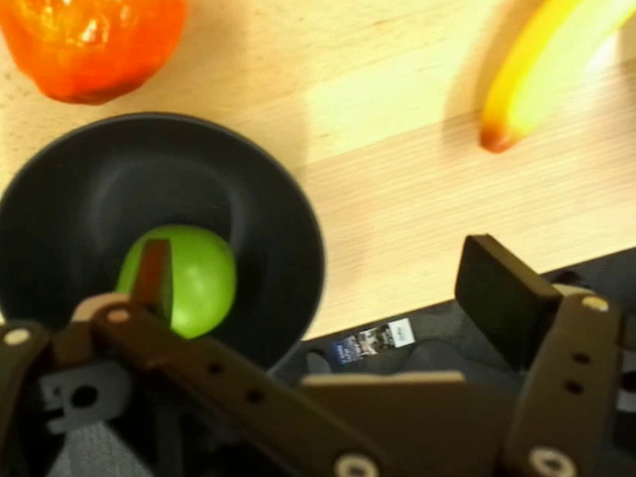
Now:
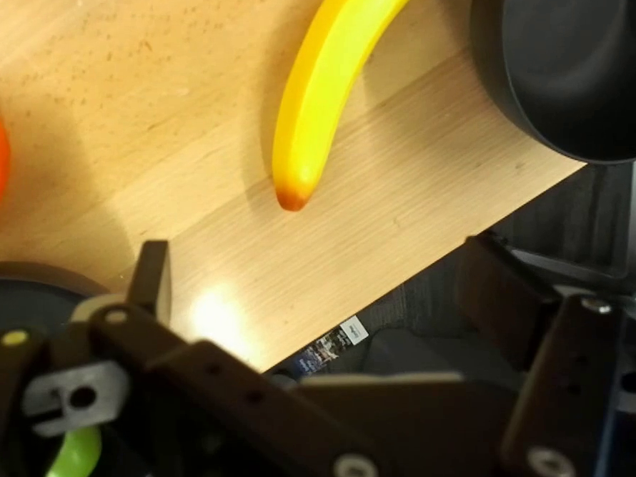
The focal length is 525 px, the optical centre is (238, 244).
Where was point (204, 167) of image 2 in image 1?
[412, 83]
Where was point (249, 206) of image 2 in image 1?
[441, 138]
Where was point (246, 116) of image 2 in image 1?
[475, 39]
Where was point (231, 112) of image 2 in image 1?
[462, 30]
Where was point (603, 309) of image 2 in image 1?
on the gripper
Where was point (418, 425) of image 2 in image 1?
on the gripper
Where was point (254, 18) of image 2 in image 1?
out of view
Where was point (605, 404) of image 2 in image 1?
on the gripper
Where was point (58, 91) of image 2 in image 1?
out of view
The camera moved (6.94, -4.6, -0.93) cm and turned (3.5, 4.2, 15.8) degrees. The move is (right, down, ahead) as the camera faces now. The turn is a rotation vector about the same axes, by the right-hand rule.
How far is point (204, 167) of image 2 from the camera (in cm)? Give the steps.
In image 1: (412, 83)
Lens distortion: small
Without the rotation = (412, 83) rotated by (-3.5, -4.2, -15.8) degrees = (324, 85)
Parallax in x = 324 - 204 = 120 px
Pixels from centre = 324 - 238 = 86 px
Depth = (focal length * move right - pixels from centre * move ahead) / parallax = (525 * 6.94 - 86 * (-0.93)) / 120 = (3643.5 - (-79.98)) / 120 = 3723.48 / 120 = 31.0 cm
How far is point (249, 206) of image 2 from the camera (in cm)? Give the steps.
In image 1: (441, 138)
Lens distortion: small
Without the rotation = (441, 138) rotated by (-3.5, -4.2, -15.8) degrees = (366, 129)
Parallax in x = 366 - 249 = 117 px
Pixels from centre = 366 - 238 = 128 px
Depth = (focal length * move right - pixels from centre * move ahead) / parallax = (525 * 6.94 - 128 * (-0.93)) / 117 = (3643.5 - (-119.04)) / 117 = 3762.54 / 117 = 32.2 cm
